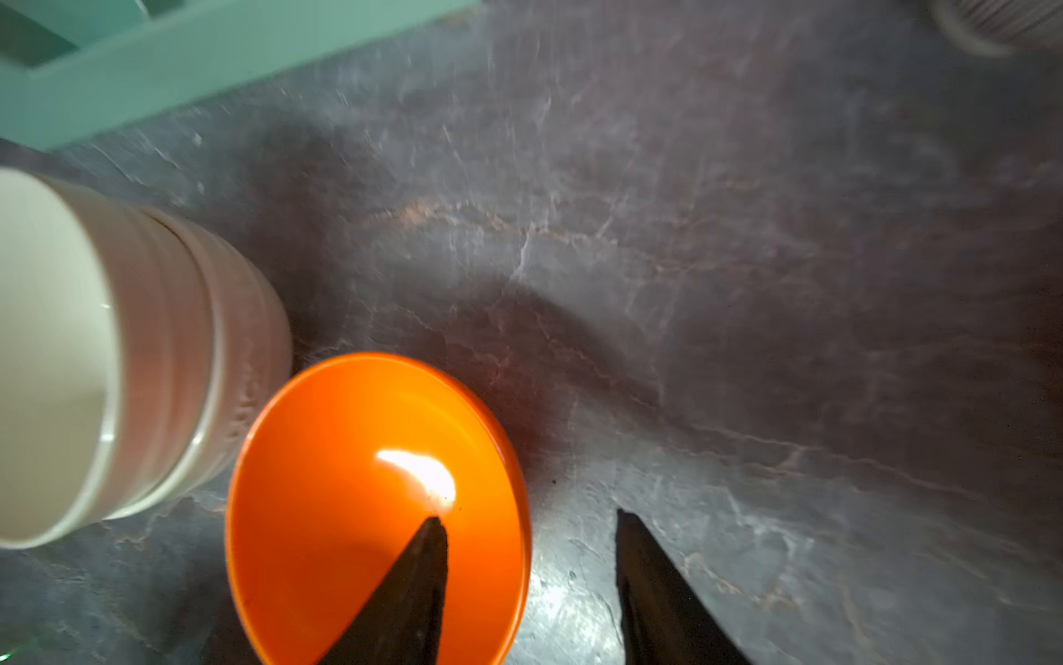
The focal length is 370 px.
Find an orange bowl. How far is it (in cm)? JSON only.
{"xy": [344, 490], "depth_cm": 15.2}
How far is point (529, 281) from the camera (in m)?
0.177
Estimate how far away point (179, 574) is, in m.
0.207
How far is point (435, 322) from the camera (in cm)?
18.6
